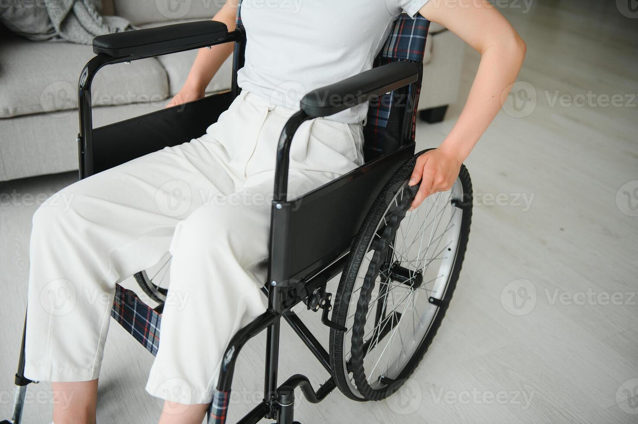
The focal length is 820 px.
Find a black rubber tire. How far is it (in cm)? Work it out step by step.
Position in the image: (351, 281)
Edges: (349, 397), (425, 150)
Apparent size = sqrt((425 - 349)**2 + (397 - 150)**2) = 258 px
Actual size ~ 49.1 cm
Distance from the camera = focal length * actual size / apparent size = 820 * 49.1 / 258 = 156.1 cm
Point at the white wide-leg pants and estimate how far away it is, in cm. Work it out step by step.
Position in the image: (183, 224)
Edges: (25, 371), (326, 119)
Apparent size = sqrt((326 - 25)**2 + (371 - 119)**2) = 393 px
Actual size ~ 72.5 cm
Distance from the camera = focal length * actual size / apparent size = 820 * 72.5 / 393 = 151.3 cm
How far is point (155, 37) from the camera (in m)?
1.584
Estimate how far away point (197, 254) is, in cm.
139.4
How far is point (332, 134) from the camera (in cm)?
161.4
